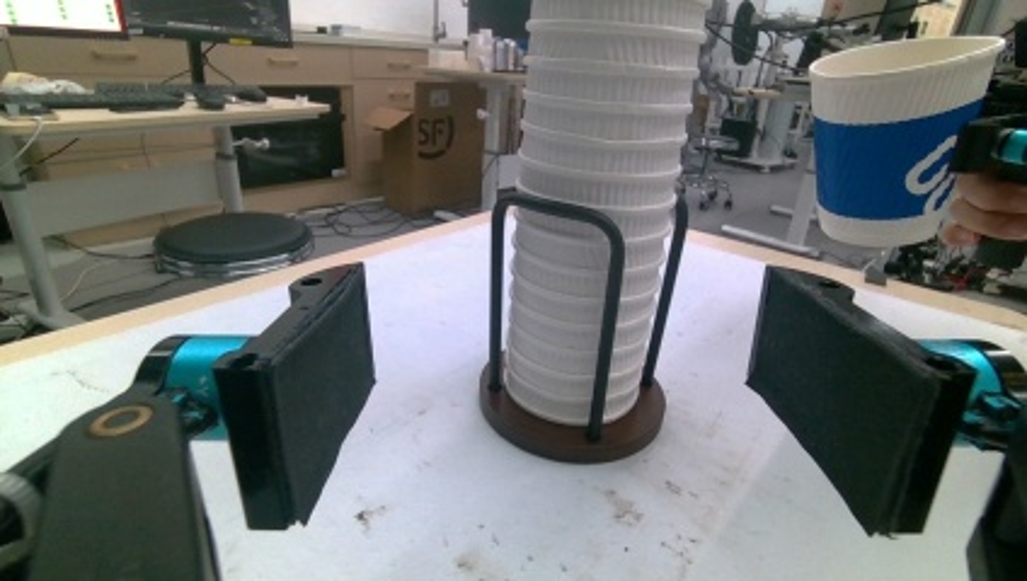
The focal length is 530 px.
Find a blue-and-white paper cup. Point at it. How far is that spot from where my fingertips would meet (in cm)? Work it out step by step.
Where the fingertips would meet: pixel (562, 319), depth ≈ 11.2 cm
Blue-and-white paper cup: pixel (897, 90), depth ≈ 23.6 cm
Ahead = object depth - fingertip depth = 23.6 - 11.2 = 12.4 cm
Right of the fingertips ≈ 16.5 cm
Down from the fingertips ≈ -9.6 cm
Straight-line distance = √(ahead² + right² + down²) = √(12.4² + 16.5² + (-9.6)²) = 22.8 cm
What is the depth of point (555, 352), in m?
0.258
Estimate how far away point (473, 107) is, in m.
2.632
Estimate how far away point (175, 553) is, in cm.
4.4
